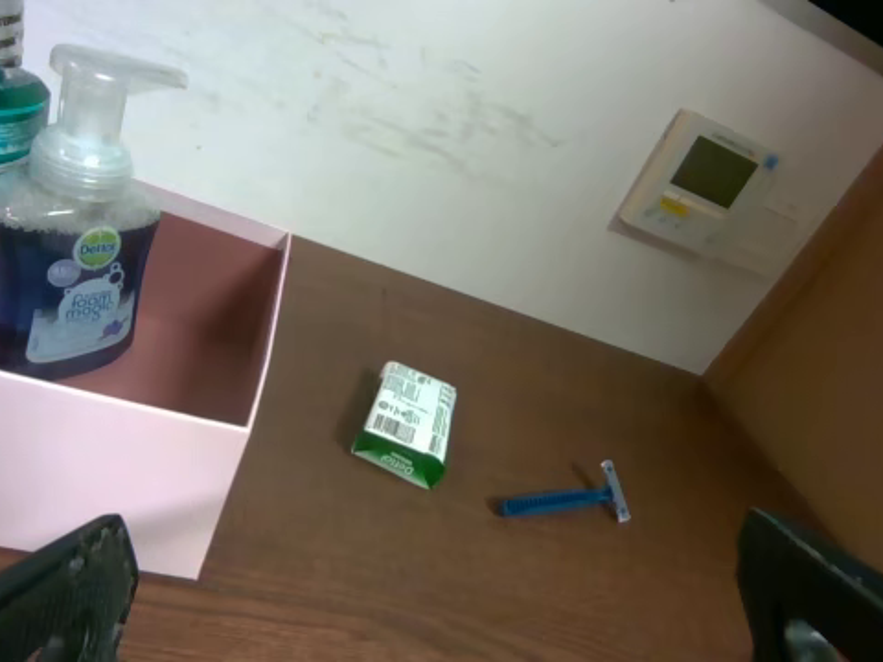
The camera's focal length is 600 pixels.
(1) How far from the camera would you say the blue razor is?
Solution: 39.2 cm
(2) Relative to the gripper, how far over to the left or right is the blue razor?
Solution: right by 7.6 cm
